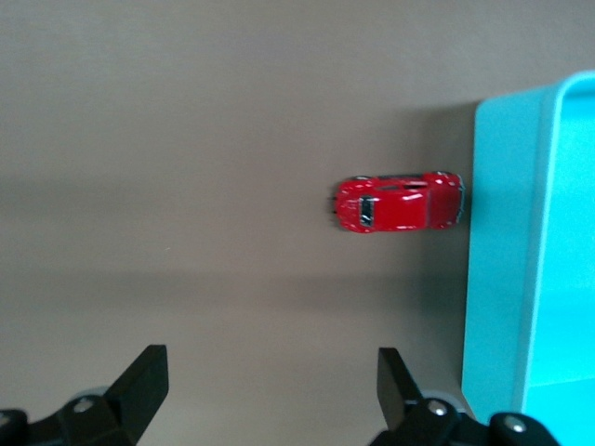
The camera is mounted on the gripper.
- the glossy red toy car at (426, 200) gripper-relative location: Right by 0.11 m / up by 0.06 m / forward by 0.13 m
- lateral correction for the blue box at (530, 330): Right by 0.17 m
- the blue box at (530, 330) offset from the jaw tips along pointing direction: 0.08 m
